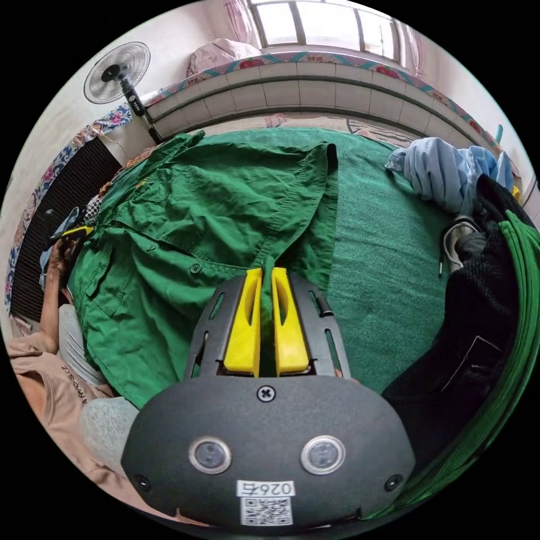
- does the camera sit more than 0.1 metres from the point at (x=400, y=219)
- Yes.
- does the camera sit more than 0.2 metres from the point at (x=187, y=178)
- Yes.
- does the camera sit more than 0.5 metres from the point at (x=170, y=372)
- No.
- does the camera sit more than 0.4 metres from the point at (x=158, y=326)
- No.
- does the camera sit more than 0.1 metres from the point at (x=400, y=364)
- Yes.
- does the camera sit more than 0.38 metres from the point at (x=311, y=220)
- No.
